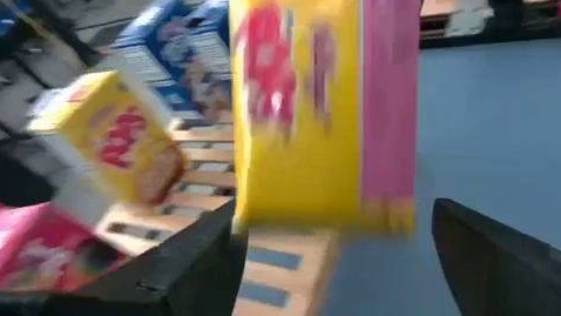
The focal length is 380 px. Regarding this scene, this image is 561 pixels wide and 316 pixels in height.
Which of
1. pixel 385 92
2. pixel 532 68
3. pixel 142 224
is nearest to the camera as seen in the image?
pixel 385 92

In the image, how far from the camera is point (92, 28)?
434.6 centimetres

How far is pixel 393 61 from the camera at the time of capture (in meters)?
0.079

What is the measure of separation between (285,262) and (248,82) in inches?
8.62

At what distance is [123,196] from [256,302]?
161 mm

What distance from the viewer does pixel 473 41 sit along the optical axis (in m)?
0.582

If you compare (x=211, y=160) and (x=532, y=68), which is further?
(x=532, y=68)

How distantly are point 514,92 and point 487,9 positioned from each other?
0.178m

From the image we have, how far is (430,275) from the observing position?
1.293 feet

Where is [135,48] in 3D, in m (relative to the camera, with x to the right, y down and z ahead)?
(-0.133, -0.101, 0.357)

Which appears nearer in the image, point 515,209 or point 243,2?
point 243,2

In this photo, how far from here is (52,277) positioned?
0.231m

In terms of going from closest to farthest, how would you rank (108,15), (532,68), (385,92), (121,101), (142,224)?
(385,92), (121,101), (142,224), (532,68), (108,15)

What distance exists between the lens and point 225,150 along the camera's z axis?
39.1 centimetres

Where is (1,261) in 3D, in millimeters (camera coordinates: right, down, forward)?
(-145, 54, 209)

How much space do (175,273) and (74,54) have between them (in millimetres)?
4213

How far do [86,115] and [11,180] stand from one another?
2421mm

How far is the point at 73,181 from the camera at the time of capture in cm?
252.3

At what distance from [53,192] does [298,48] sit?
9.332ft

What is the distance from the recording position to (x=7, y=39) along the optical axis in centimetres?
326.7

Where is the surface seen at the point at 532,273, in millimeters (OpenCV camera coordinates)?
(44, 20, 63)

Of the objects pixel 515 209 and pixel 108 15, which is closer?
pixel 515 209

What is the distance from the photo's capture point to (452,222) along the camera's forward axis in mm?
91
